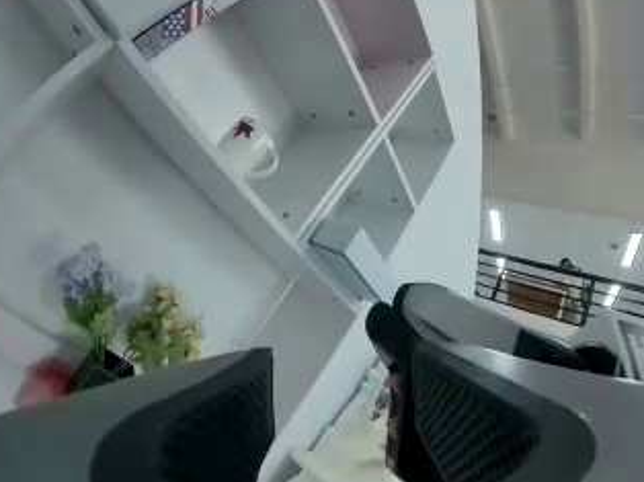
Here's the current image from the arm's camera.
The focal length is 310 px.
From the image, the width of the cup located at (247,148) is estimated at 10.3 centimetres.
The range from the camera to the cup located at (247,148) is 49.2 centimetres.
